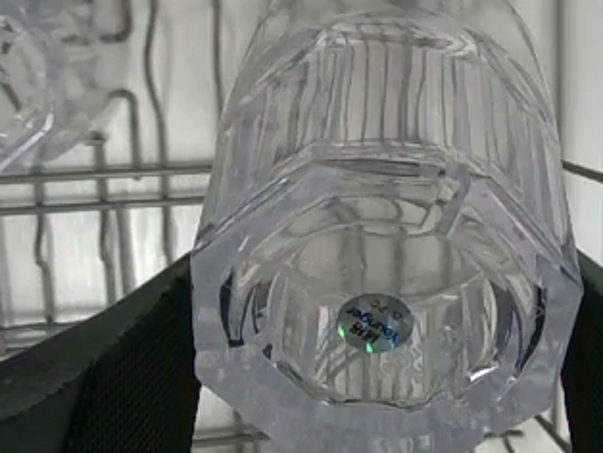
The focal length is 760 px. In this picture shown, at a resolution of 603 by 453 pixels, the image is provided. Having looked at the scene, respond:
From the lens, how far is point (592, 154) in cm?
39.1

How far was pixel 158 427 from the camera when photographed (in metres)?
0.11

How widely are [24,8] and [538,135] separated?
0.663 feet

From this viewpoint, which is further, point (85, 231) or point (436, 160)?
point (85, 231)

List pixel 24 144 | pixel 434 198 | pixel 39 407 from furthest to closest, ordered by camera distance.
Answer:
pixel 24 144 → pixel 434 198 → pixel 39 407

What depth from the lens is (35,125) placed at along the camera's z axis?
280 mm

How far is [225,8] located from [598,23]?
0.633ft

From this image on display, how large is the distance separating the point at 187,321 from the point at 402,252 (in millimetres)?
37

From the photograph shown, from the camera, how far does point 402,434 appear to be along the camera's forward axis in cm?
12.6

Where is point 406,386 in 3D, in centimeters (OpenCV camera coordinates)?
(1.7, 2.6, 12.5)

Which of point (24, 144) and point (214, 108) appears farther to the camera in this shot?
point (214, 108)

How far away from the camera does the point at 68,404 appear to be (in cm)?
8.4

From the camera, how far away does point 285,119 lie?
128mm

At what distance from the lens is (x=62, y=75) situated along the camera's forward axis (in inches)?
10.86

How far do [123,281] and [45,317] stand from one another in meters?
0.04

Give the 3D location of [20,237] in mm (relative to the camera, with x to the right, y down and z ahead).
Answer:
(-132, 4, 372)

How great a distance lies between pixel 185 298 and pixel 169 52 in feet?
0.85

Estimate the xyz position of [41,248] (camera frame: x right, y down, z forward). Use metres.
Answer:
(-0.122, 0.010, 0.372)

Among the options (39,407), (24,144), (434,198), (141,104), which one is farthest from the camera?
(141,104)

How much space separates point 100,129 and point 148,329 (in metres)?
0.27

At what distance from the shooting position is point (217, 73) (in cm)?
36.4

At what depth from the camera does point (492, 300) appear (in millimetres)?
119

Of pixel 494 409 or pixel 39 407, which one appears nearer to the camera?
pixel 39 407
